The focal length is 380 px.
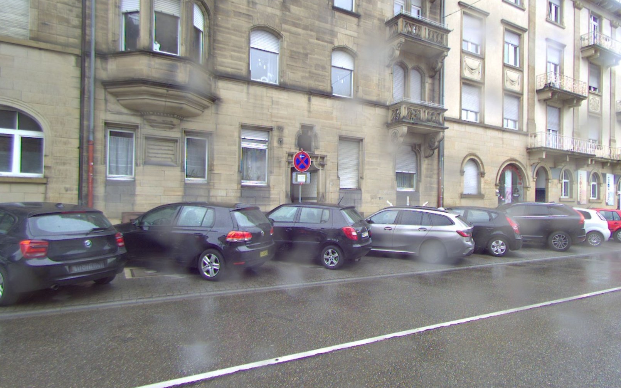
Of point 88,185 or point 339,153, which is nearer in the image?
point 88,185

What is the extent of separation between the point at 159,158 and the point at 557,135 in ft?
78.7

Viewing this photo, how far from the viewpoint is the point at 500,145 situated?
68.7 feet

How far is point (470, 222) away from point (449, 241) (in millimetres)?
777

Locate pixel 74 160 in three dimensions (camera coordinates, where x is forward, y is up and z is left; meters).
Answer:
(11.70, 0.94, 6.96)

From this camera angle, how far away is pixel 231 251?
24.5ft

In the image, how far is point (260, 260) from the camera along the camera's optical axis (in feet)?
26.5

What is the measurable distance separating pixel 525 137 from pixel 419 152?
8.70m

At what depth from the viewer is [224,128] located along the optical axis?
13.7 meters

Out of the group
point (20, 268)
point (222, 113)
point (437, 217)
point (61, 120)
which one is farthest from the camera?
point (222, 113)

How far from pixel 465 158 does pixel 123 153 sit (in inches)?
634

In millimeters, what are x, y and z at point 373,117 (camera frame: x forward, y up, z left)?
(16742, 3262, -2799)

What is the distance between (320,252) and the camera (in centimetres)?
913

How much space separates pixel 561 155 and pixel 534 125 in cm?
260

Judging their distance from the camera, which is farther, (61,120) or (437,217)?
(61,120)

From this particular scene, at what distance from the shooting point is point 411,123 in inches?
651

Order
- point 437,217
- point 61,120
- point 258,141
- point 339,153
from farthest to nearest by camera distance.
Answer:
point 339,153 → point 258,141 → point 61,120 → point 437,217

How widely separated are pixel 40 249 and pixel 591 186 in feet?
105

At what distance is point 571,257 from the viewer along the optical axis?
42.1 ft

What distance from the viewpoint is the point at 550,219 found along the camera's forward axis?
522 inches

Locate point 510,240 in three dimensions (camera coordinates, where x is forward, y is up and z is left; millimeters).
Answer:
(11462, -1390, -6251)

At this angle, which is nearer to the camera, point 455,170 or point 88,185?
point 88,185

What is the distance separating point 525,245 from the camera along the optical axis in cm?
1329
